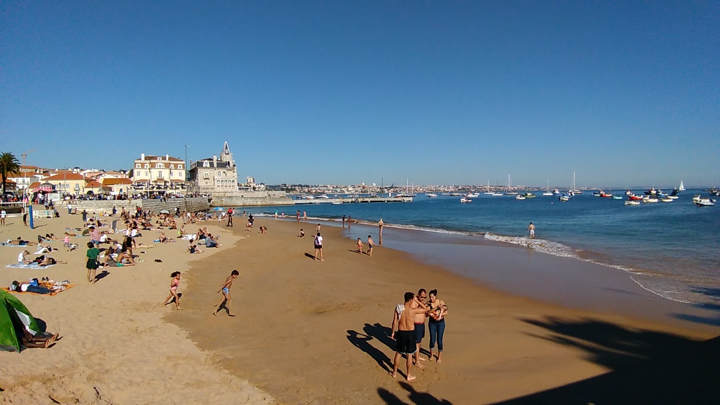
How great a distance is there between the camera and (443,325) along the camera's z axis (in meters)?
7.09

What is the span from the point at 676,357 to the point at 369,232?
85.0 feet

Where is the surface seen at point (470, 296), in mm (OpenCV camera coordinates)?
(3657, 3119, 12086)

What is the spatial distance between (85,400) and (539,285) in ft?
44.3

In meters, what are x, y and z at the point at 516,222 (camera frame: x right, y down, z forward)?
(18.38, 2.40, 42.62)

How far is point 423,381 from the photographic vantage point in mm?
6297

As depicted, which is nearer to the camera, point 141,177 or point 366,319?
point 366,319

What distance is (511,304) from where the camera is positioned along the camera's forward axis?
11.2m

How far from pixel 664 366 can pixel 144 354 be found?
982cm

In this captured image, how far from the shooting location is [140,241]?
20266mm

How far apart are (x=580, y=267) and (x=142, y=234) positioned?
25.0 m

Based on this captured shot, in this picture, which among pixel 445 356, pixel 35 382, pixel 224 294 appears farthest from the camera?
pixel 224 294

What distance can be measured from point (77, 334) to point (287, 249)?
13688 mm

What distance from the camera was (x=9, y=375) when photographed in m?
5.22

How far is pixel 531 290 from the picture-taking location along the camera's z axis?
12.9 m

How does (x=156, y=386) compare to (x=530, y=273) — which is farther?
(x=530, y=273)

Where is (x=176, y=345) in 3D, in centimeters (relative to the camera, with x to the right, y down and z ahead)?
(-368, 287, 729)

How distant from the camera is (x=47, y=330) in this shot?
7152mm

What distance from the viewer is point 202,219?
134ft

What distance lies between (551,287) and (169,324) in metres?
12.4

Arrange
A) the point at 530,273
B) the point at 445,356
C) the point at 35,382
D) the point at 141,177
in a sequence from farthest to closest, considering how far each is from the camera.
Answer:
the point at 141,177 > the point at 530,273 > the point at 445,356 > the point at 35,382

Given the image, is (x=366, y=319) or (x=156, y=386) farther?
(x=366, y=319)

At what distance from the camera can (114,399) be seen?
205 inches
